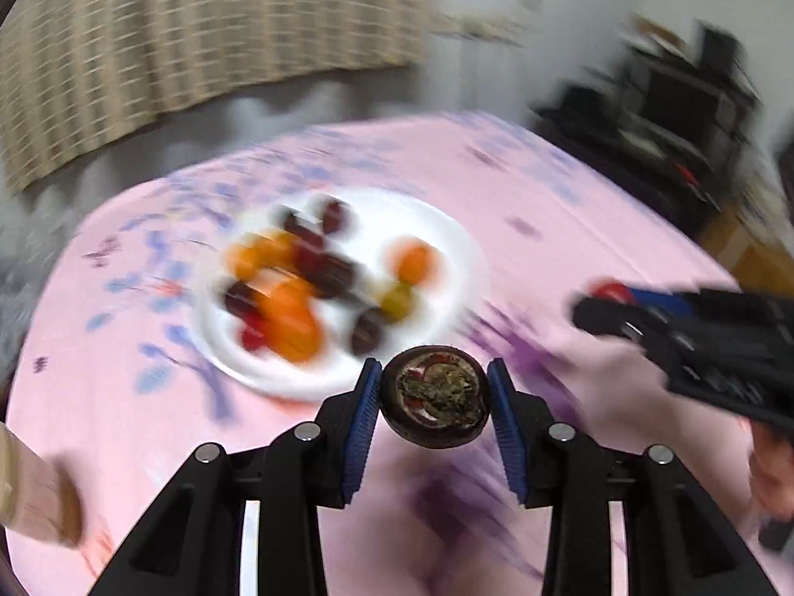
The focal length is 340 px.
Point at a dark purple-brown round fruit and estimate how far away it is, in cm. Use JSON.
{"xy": [433, 388], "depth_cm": 10.1}
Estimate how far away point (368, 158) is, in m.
0.489
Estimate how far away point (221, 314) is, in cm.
24.7
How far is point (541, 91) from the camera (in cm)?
115.3
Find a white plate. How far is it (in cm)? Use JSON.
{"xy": [384, 216], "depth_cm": 35.5}
